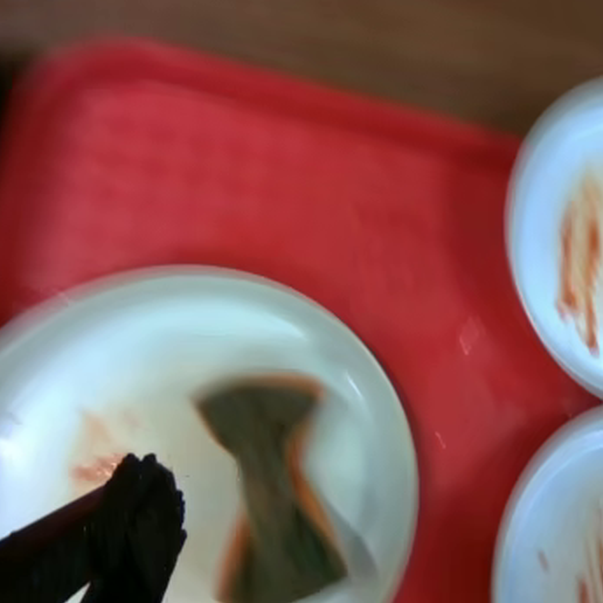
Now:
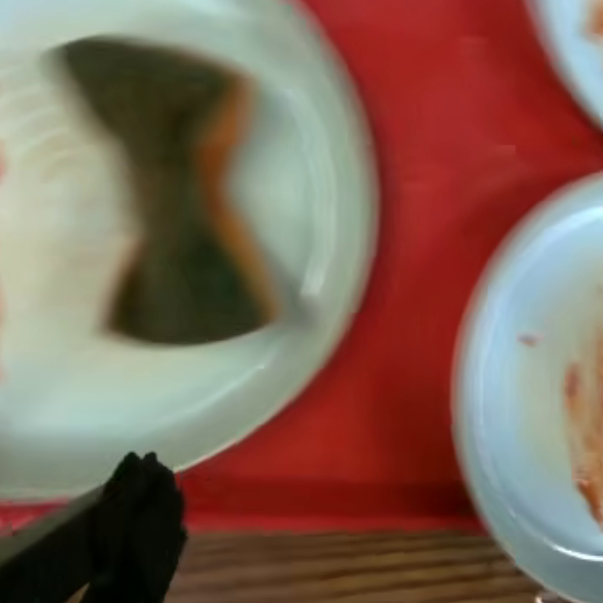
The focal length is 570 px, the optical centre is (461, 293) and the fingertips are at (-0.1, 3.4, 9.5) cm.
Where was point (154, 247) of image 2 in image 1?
[265, 534]
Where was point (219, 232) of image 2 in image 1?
[309, 512]
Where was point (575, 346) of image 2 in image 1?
[583, 562]
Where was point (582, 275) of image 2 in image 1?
[580, 500]
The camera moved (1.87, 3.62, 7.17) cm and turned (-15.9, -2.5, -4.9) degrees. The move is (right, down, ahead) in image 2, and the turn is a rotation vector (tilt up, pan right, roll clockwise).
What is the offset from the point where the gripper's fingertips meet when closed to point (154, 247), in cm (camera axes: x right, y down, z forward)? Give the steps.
In image 1: (265, 534)
Lens distortion: small
Without the rotation = (265, 534) rotated by (15.9, 2.5, 4.9) degrees = (293, 347)
Disparity in x = 293 − 154 = 139 px
Pixels from centre = 293 − 461 = -168 px
Depth = (focal length × move right − pixels from centre × move ahead) ÷ disparity = (570 × 1.87 − (-168) × 7.17) ÷ 139 = (1065.9 − (-1204.56)) ÷ 139 = 2270.46 ÷ 139 = 16.3 cm
Right of the camera = (x − centre x) × depth ÷ focal length = (154 − 461) × 16.3 ÷ 570 = -8.8 cm
Down from the camera = (y − centre y) × depth ÷ focal length = (247 − 293) × 16.3 ÷ 570 = -1.3 cm
From the fingertips = (right, down, depth) − fingertips = (-8.8, -1.3, 16.3) − (-0.1, 3.4, 9.5) = (-8.7, -4.7, 6.8) cm
Is that point where the fingertips would close? no
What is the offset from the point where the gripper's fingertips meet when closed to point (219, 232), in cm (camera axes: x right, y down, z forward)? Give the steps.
In image 1: (309, 512)
Lens distortion: small
Without the rotation = (309, 512) rotated by (15.9, 2.5, 4.9) degrees = (333, 331)
Disparity in x = 333 − 219 = 114 px
Pixels from centre = 333 − 461 = -128 px
Depth = (focal length × move right − pixels from centre × move ahead) ÷ disparity = (570 × 1.87 − (-128) × 7.17) ÷ 114 = (1065.9 − (-917.76)) ÷ 114 = 1983.66 ÷ 114 = 17.4 cm
Right of the camera = (x − centre x) × depth ÷ focal length = (219 − 461) × 17.4 ÷ 570 = -7.4 cm
Down from the camera = (y − centre y) × depth ÷ focal length = (232 − 293) × 17.4 ÷ 570 = -1.9 cm
From the fingertips = (right, down, depth) − fingertips = (-7.4, -1.9, 17.4) − (-0.1, 3.4, 9.5) = (-7.3, -5.3, 7.9) cm
Is that point where the fingertips would close? no
